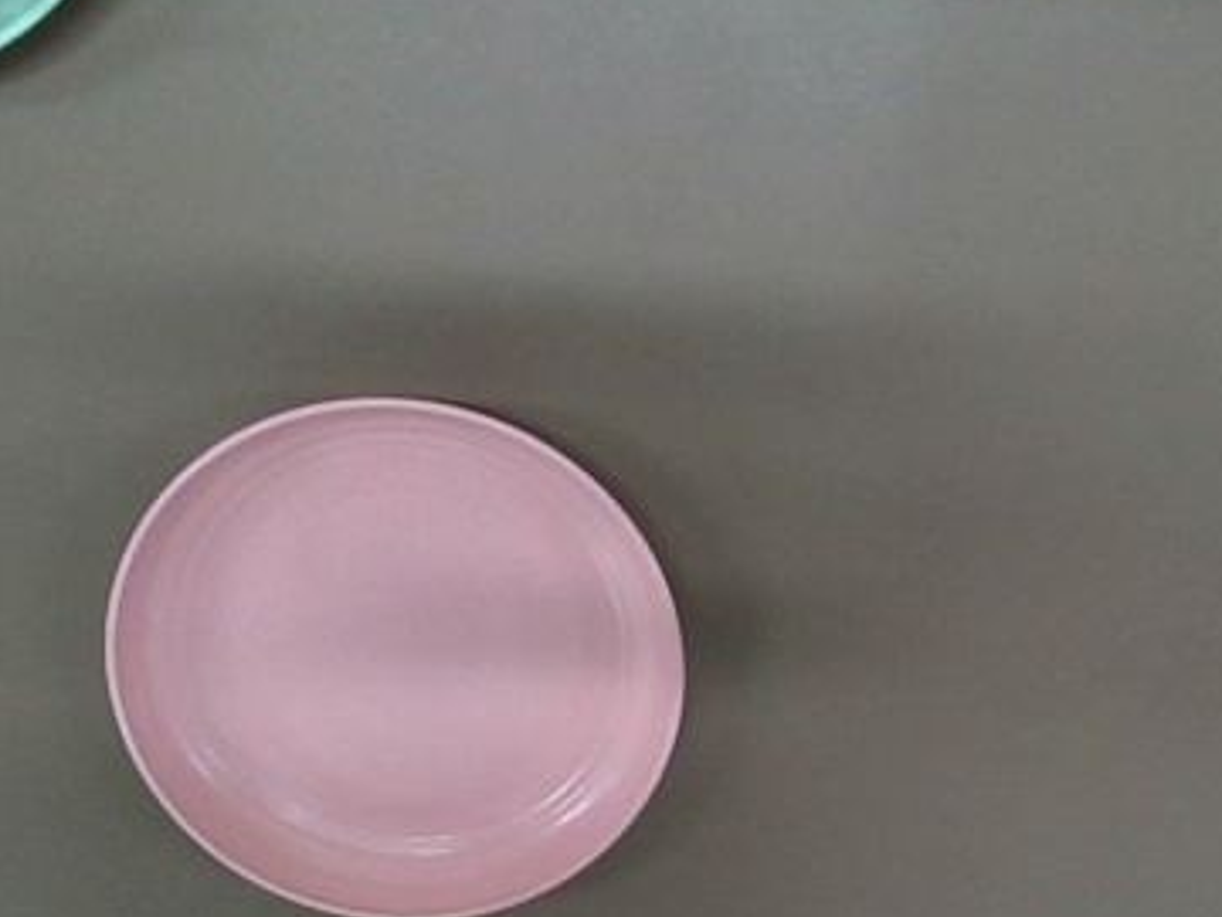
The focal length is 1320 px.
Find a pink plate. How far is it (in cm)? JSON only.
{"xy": [395, 670], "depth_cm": 48.2}
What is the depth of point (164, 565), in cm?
45.1
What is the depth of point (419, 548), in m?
0.465
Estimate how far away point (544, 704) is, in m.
0.487
